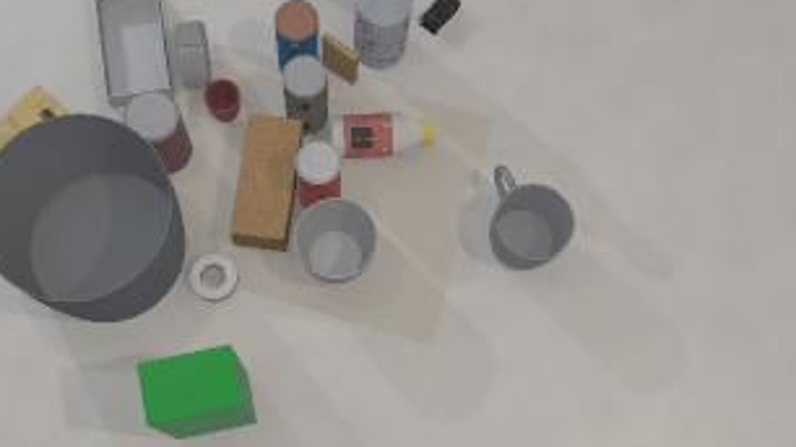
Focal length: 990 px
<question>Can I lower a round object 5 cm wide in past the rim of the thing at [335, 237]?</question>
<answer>Yes.</answer>
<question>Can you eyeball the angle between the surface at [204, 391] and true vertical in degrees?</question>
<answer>About 90 deg.</answer>
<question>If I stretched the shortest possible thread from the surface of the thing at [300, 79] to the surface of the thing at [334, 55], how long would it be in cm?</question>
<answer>About 5 cm.</answer>
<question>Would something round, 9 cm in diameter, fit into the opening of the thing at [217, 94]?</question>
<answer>No.</answer>
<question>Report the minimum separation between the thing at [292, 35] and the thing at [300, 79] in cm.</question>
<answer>About 2 cm.</answer>
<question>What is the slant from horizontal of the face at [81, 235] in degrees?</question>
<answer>About 0 deg.</answer>
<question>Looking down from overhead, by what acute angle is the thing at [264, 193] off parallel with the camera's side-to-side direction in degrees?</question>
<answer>About 84 deg.</answer>
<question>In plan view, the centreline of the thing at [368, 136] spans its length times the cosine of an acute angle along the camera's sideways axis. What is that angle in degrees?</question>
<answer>About 5 deg.</answer>
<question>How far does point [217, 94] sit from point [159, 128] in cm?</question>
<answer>About 15 cm.</answer>
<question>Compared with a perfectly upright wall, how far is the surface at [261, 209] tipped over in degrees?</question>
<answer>About 90 deg.</answer>
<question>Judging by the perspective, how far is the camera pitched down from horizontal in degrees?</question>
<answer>About 73 deg.</answer>
